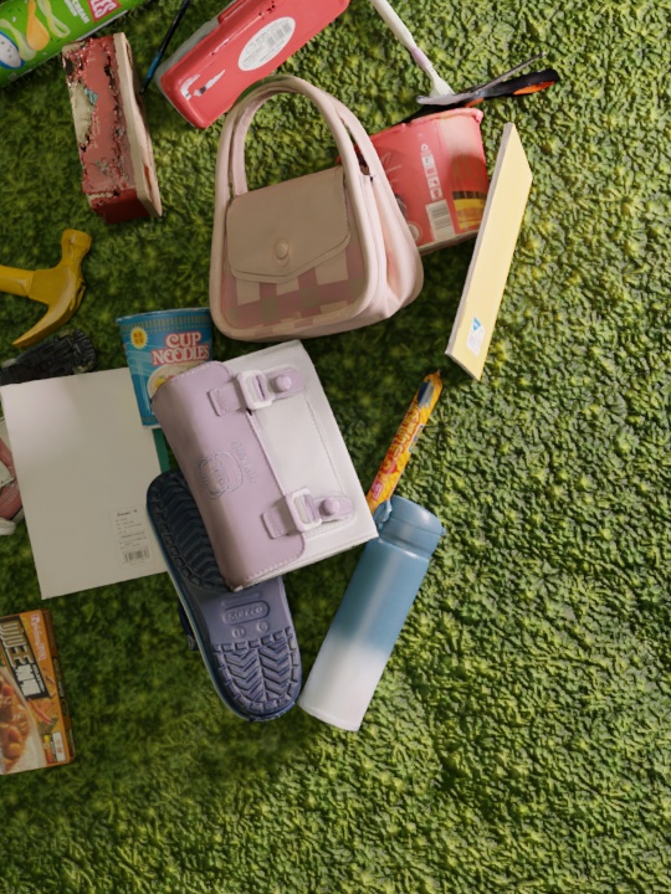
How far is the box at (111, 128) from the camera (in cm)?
112.2
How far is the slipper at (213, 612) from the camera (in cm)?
108.1
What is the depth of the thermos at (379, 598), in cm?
107.4
